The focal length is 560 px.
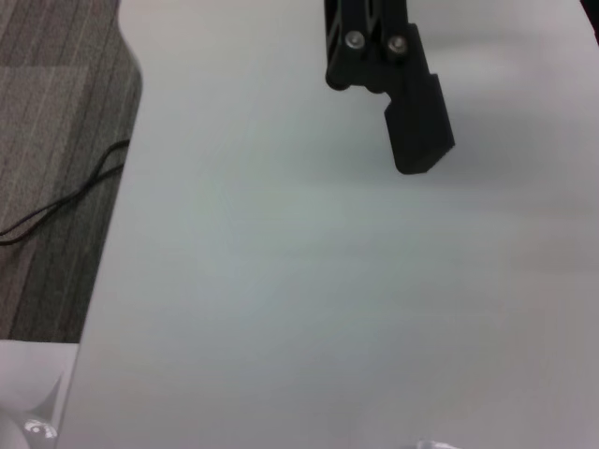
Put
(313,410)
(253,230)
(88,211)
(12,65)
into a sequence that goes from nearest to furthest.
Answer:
(313,410) < (253,230) < (88,211) < (12,65)

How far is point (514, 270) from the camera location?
0.233 meters

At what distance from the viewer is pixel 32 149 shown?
1.252 metres

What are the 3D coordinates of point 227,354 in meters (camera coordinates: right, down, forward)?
(-0.031, 0.050, 0.223)

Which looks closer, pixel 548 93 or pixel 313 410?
pixel 313 410

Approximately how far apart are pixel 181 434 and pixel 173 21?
0.715 ft

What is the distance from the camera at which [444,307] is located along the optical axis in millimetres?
227

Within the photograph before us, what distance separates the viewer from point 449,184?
25.4 centimetres

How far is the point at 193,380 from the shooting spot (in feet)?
0.717

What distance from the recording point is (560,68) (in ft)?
0.929

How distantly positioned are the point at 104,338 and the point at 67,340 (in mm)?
880

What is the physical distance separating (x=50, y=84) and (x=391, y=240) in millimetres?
1313

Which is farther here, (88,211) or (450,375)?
(88,211)

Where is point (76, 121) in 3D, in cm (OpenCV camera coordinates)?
(-51.4, -23.5, 128.0)

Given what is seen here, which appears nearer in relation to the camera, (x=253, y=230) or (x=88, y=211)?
(x=253, y=230)

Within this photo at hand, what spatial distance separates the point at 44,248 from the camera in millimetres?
1126

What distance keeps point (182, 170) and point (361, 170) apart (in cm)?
8.4

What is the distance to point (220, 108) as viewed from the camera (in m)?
0.283

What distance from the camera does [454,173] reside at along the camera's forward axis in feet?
0.844

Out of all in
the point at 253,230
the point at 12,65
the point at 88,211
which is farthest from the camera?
the point at 12,65

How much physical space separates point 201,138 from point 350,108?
0.074 m

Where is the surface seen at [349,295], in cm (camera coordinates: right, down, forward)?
(1.8, 2.8, 23.1)

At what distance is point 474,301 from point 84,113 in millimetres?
1236
